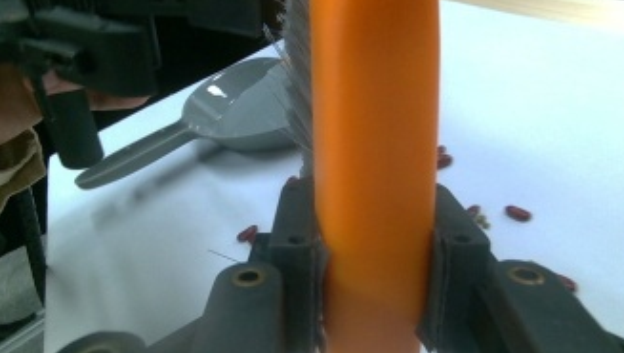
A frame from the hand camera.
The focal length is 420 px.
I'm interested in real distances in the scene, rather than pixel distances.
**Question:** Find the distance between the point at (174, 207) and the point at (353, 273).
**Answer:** Straight line: 11.6 in.

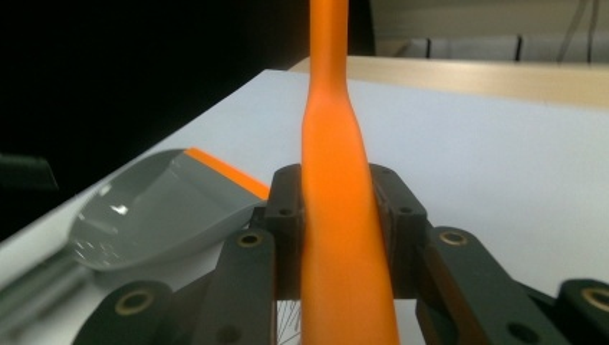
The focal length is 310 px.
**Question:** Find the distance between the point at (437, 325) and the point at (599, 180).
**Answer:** Straight line: 7.9 in.

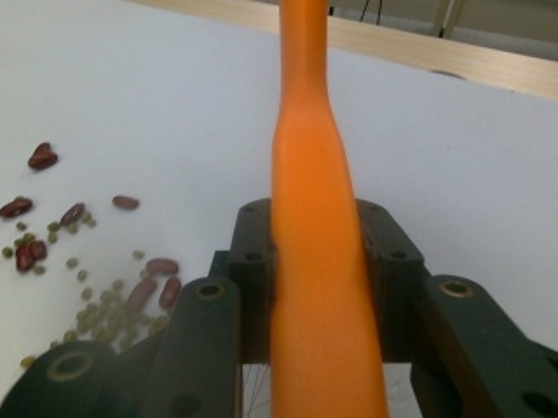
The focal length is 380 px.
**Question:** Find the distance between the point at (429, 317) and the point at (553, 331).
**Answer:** Straight line: 5.1 in.

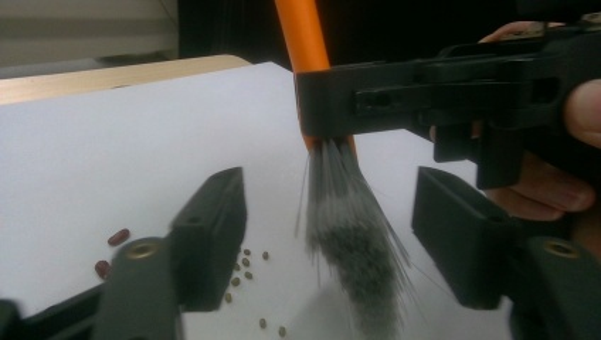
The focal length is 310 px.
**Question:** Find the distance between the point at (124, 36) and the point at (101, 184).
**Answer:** Straight line: 54.5 in.

